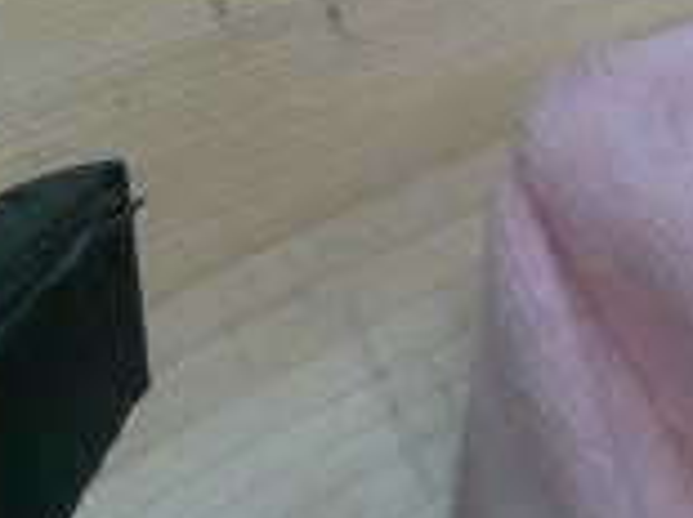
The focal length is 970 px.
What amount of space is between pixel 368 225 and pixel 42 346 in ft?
0.328

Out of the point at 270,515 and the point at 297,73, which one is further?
the point at 297,73

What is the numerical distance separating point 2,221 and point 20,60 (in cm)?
12.5

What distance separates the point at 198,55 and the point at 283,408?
0.075 meters

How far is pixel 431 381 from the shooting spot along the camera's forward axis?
0.162 metres

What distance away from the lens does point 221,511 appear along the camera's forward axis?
15.7 cm

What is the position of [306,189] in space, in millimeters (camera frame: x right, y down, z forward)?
(-7, -13, 179)

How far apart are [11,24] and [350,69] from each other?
0.072 metres

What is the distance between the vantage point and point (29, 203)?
8.8cm

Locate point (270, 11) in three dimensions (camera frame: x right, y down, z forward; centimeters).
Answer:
(-1.5, -5.1, 19.8)

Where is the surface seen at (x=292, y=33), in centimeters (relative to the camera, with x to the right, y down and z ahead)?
(-1.1, -4.6, 19.5)

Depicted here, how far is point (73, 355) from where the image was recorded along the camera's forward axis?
0.282 feet

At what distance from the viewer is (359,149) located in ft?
0.595

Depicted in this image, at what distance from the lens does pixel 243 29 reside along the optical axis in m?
0.197

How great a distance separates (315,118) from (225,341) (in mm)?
46

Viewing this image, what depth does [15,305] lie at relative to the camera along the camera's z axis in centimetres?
7.6

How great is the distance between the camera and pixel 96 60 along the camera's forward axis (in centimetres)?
19.7

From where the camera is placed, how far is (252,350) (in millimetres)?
168
